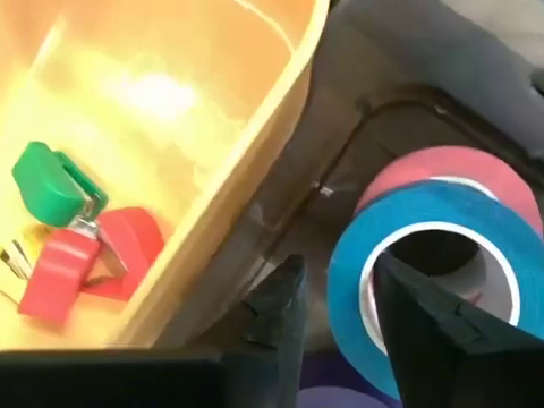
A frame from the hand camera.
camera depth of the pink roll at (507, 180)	10 cm
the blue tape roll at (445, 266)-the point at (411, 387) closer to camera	the point at (411, 387)
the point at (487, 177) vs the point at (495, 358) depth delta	5 cm
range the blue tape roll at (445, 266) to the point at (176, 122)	13 cm
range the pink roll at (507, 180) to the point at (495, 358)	7 cm
